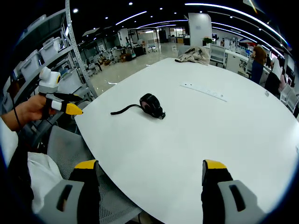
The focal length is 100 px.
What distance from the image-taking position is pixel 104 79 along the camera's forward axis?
3.007m

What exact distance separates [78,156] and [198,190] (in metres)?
0.442

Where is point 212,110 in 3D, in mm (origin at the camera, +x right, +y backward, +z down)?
(277, -387, -25)

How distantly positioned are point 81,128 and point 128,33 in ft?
21.202

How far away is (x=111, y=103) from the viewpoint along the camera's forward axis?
1.758 ft

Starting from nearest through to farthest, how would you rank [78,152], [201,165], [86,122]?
[201,165], [78,152], [86,122]

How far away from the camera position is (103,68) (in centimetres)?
430.5

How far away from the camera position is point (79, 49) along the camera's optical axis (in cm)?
353.9

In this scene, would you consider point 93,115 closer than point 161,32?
Yes

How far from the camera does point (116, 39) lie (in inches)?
180.72

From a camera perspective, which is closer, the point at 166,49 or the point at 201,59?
the point at 201,59

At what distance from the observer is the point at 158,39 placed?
16.753ft

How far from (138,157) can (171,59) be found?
110.0 centimetres

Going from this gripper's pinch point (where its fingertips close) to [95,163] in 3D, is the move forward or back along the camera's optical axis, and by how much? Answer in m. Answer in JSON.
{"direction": "back", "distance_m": 0.039}

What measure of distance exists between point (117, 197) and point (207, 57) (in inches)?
51.58

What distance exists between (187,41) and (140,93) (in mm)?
6257

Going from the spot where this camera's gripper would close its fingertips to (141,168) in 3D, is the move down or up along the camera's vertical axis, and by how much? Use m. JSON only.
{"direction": "down", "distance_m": 0.100}

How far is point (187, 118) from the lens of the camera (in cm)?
37.8

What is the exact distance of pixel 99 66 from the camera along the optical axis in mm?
3698

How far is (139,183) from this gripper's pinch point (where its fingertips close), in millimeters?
179

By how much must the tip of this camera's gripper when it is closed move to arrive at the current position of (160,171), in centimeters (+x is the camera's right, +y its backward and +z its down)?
(2.2, -13.0, 10.3)

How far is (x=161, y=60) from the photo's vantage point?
98.5 cm

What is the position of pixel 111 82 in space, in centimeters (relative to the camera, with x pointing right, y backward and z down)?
(-118.0, -265.4, -98.0)

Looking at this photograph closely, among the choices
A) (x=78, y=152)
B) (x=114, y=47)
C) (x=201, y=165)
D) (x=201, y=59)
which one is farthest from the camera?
(x=114, y=47)

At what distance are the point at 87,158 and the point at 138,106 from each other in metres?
0.336

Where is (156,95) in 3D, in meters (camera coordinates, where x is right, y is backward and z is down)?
(0.029, -0.519, -0.109)

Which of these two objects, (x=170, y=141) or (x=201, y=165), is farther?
(x=170, y=141)
